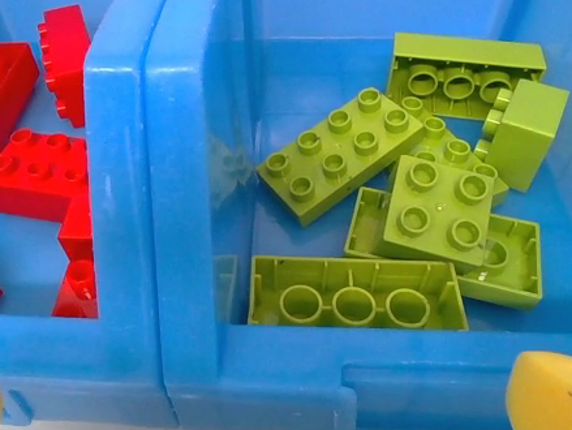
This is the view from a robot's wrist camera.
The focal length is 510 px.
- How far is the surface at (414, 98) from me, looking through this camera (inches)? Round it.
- 9 in.
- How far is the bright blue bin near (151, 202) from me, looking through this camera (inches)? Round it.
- 4 in.
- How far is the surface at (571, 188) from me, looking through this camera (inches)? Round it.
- 8 in.
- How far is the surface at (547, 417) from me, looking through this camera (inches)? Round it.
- 3 in.
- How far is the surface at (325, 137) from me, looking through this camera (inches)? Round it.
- 8 in.
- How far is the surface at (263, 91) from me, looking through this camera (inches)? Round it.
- 10 in.
